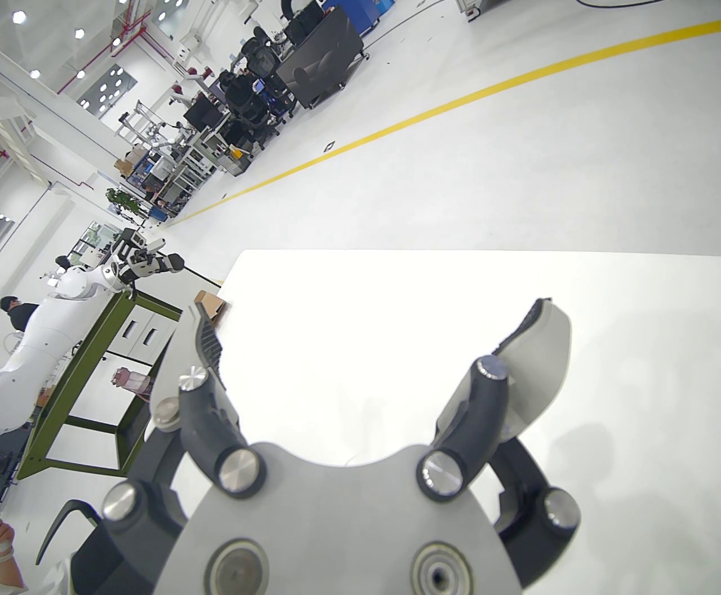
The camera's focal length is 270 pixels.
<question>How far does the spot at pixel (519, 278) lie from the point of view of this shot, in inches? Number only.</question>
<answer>11.5</answer>
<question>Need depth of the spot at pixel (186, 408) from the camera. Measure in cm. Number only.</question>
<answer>7.0</answer>
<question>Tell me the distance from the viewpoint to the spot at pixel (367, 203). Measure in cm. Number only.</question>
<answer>172.8</answer>
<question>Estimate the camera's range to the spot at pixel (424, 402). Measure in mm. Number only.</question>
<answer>293</answer>
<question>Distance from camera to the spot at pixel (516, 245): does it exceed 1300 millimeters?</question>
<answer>no</answer>
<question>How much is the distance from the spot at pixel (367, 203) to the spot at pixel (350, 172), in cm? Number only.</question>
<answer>50.9</answer>
